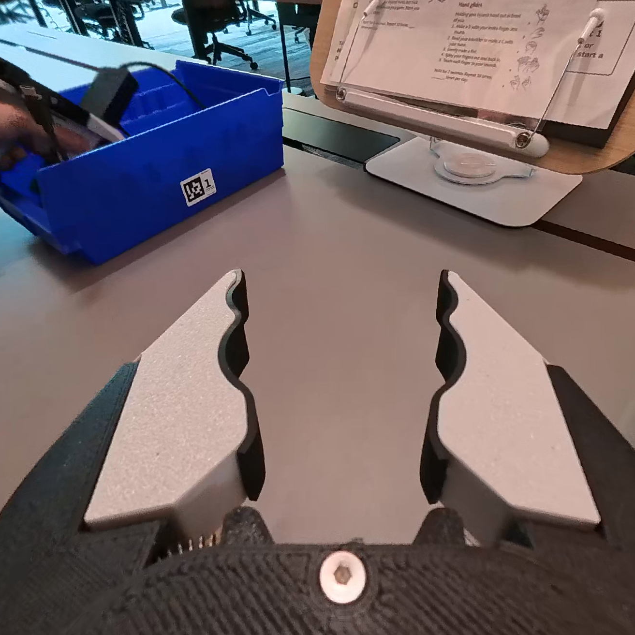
Question: From the camera, how far is the spot at pixel column 616, row 138?
Answer: 26.3 cm.

Question: how far away is the spot at pixel column 363, row 294 from the camera in this shot
Answer: 33.6 cm.

Question: Quick one: depth of the spot at pixel column 578, row 102?
Answer: 27.1 cm.

Question: Assess if the spot at pixel column 14, row 368 is at a larger distance from the camera than the spot at pixel column 254, row 542.
Answer: Yep.

